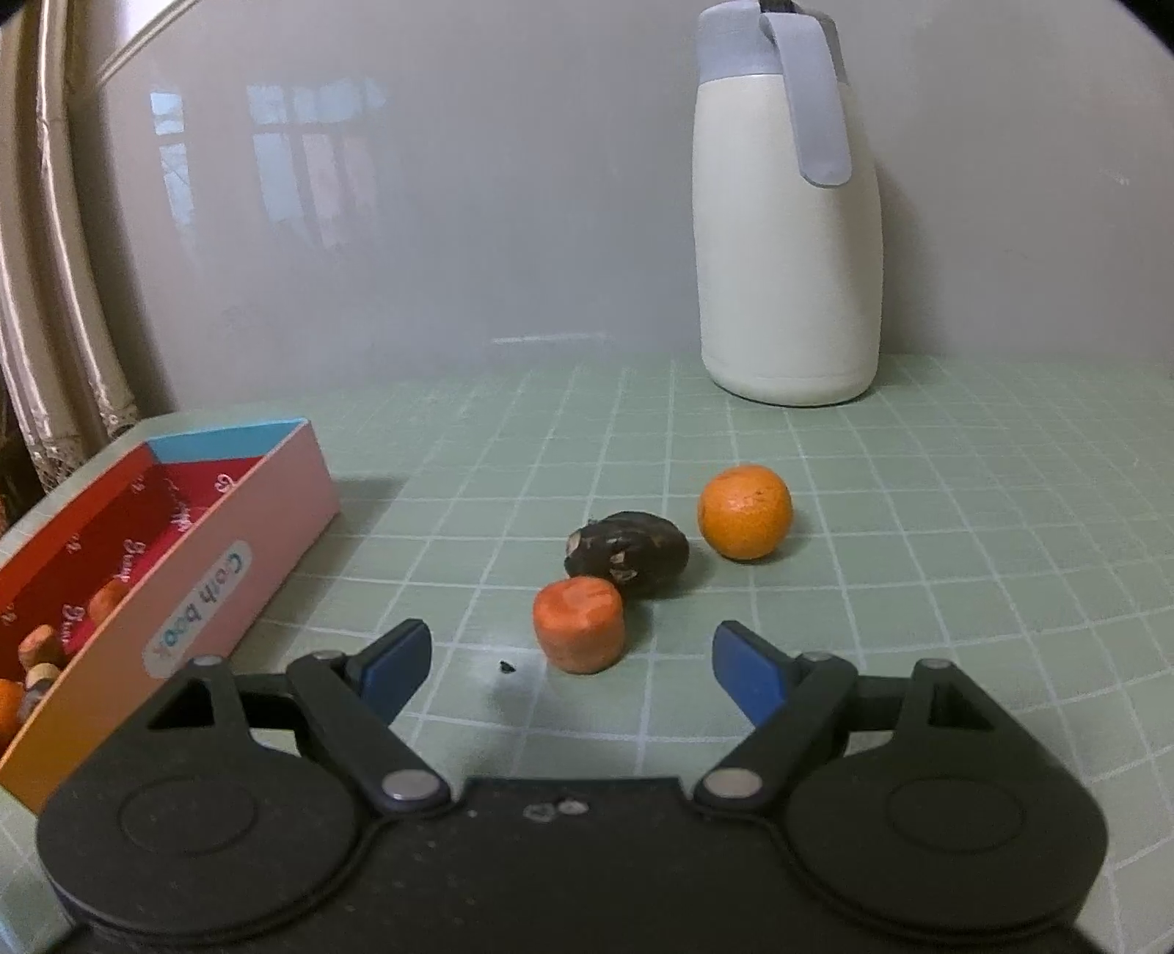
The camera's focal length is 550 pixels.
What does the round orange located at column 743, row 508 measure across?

Approximately 0.037m

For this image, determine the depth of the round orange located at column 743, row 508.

Approximately 0.194m

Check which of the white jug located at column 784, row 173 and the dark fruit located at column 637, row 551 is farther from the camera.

The white jug

